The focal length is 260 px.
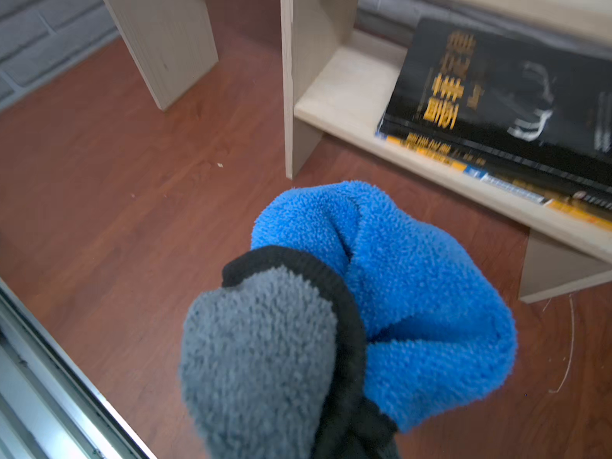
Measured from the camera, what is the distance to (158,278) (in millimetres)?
322

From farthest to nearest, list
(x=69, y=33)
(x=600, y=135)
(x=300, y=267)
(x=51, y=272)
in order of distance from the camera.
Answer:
1. (x=69, y=33)
2. (x=51, y=272)
3. (x=600, y=135)
4. (x=300, y=267)

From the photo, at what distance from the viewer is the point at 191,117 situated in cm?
43.8

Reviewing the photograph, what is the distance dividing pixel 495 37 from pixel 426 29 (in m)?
0.067

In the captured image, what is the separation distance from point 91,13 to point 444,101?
0.768 meters

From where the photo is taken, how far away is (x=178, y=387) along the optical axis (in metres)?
0.274

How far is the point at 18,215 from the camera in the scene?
0.350 metres

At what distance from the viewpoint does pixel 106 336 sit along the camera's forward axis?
0.958ft

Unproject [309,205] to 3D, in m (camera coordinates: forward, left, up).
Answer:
(0.089, -0.001, 0.008)

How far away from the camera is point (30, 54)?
0.517m

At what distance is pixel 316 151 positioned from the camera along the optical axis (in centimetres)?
41.3

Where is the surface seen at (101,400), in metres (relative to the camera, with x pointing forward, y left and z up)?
(0.267, 0.214, -0.166)

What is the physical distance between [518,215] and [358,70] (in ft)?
0.690

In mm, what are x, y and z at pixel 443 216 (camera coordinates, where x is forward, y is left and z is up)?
(374, -195, 17)

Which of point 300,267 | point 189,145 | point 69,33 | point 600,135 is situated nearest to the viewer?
point 300,267

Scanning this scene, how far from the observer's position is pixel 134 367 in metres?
0.280

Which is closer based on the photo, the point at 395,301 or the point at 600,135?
the point at 395,301

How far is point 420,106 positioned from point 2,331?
49.6cm

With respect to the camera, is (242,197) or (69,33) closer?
(242,197)

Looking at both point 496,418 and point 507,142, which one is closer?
point 507,142

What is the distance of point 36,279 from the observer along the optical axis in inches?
12.41

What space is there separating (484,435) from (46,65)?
36.95 inches

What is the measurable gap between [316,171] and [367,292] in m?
0.337
